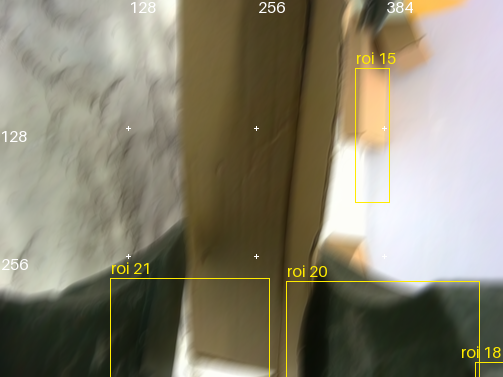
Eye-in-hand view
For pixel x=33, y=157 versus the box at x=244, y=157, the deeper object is pixel x=33, y=157.
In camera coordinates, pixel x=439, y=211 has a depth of 20 inches.
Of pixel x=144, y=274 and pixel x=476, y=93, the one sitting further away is pixel x=476, y=93.
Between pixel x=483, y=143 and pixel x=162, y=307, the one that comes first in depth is pixel x=162, y=307.
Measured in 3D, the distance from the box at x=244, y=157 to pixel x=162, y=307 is 2 inches.
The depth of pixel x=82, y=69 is 8 inches.
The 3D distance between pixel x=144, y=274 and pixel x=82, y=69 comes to 7 inches.
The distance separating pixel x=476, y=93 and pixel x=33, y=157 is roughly 23 inches.
